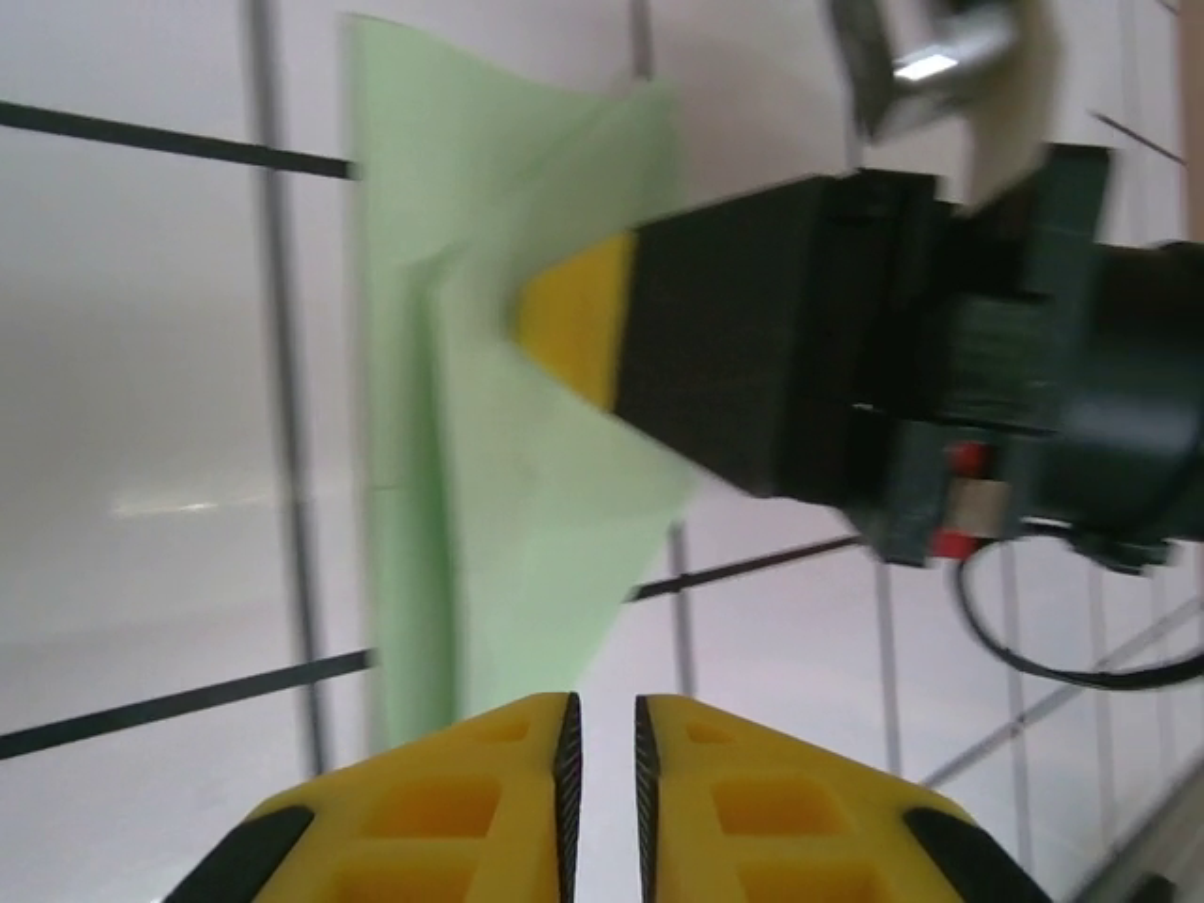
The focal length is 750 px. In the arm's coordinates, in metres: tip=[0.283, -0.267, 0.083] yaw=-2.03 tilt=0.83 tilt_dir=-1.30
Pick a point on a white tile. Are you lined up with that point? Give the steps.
White tile: pixel (110, 817)
Spot straight below the gripper: (374, 639)
Error right in the image ≈ -0.046 m
Error up in the image ≈ -0.025 m
Image right, in the arm's axes = (cos(yaw), sin(yaw)) = (cos(-2.03), sin(-2.03)) = (-0.443, -0.896)
Image up, in the arm's axes = (-sin(yaw), cos(yaw)) = (0.896, -0.443)
Move = error right × image right + error up × image up = -0.046 × (-0.443, -0.896) + (-0.025) × (0.896, -0.443) = (-0.002, 0.052) m
New position = tip + move = (0.283, -0.267) + (-0.002, 0.052) = (0.281, -0.215) m
Distance to move = √((-0.002)² + 0.052²) = 0.052 m
Lined up (within 0.02 m)? 0.052 ≥ 0.02, so no
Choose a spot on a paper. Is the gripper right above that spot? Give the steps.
Paper: pixel (520, 508)
Spot straight below the gripper: (374, 639)
Error right in the image ≈ 0.034 m
Error up in the image ≈ 0.027 m
Image right, in the arm's axes = (cos(yaw), sin(yaw)) = (cos(-2.03), sin(-2.03)) = (-0.443, -0.896)
Image up, in the arm's axes = (-sin(yaw), cos(yaw)) = (0.896, -0.443)
Move = error right × image right + error up × image up = 0.034 × (-0.443, -0.896) + 0.027 × (0.896, -0.443) = (0.009, -0.042) m
New position = tip + move = (0.283, -0.267) + (0.009, -0.042) = (0.292, -0.309) m
Distance to move = √(0.009² + (-0.042)²) = 0.043 m
Lined up (within 0.02 m)? 0.043 ≥ 0.02, so no
